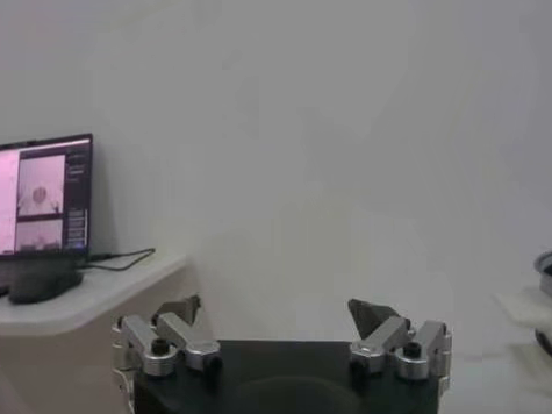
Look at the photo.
The estimated depth of point column 346, row 221 from the camera is 0.674 m.
The depth of point column 107, row 208 is 0.768 m.
The z-distance from the camera to point column 233, row 115 is 0.707 m.
The camera depth at point column 516, row 352 is 0.391 m.
Point column 364, row 83 is at a depth of 0.657 m.
From the viewpoint of this photo, point column 387, row 59 is 0.648 m away.
